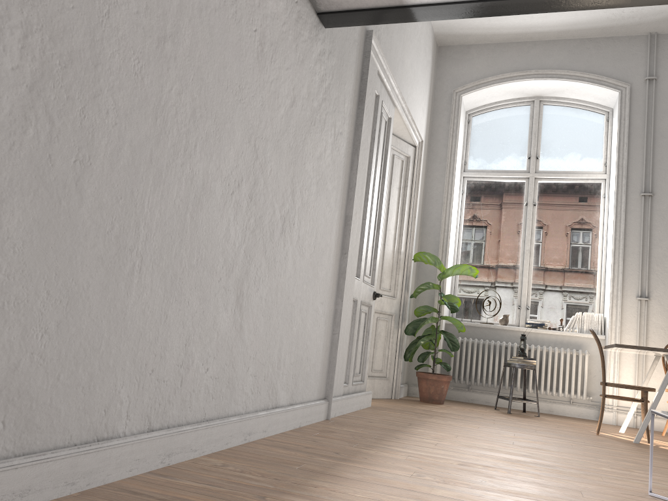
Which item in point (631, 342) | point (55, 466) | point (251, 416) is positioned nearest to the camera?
point (55, 466)

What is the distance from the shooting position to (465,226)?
7.47 meters

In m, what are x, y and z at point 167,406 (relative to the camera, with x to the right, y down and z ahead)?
(-0.65, 0.59, 2.26)

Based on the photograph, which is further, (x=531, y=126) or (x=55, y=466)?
(x=531, y=126)

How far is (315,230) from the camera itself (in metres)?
3.67

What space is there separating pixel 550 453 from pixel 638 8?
5.08 metres

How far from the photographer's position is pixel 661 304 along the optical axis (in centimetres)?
617

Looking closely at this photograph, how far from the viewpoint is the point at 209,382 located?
2540mm

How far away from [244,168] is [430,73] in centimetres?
499

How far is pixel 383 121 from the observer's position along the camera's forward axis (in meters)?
5.28

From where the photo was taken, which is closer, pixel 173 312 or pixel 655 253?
pixel 173 312

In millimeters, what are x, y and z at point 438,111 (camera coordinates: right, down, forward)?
(1317, -1826, 7322)

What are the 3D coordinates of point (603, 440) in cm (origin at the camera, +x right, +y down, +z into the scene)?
(217, 149, 467)

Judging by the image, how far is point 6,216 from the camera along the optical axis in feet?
4.97

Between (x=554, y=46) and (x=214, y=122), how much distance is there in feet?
19.3

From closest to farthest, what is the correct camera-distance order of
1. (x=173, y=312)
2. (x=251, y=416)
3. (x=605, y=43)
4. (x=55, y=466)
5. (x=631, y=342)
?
1. (x=55, y=466)
2. (x=173, y=312)
3. (x=251, y=416)
4. (x=631, y=342)
5. (x=605, y=43)

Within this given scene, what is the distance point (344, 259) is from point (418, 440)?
135 cm

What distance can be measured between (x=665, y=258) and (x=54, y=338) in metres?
6.33

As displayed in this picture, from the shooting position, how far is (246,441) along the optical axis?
2.87 meters

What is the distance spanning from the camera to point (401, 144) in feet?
20.9

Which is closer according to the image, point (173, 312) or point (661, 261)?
point (173, 312)

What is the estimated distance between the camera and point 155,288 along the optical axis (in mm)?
2136

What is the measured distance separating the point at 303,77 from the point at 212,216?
49.2 inches
